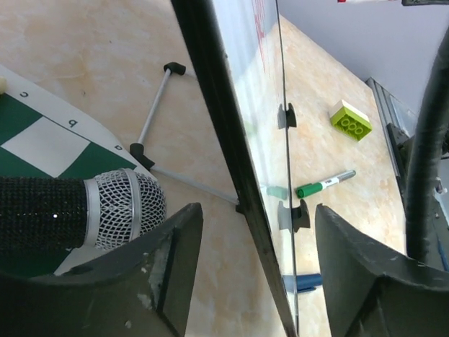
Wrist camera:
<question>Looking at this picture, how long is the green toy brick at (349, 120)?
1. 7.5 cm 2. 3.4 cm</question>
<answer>1</answer>
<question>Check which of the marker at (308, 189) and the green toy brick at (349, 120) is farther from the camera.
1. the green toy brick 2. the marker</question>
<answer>1</answer>
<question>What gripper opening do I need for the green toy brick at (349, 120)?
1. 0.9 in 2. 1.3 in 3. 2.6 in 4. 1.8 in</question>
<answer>4</answer>
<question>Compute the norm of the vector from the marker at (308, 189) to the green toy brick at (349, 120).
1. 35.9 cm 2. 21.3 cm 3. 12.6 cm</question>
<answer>2</answer>
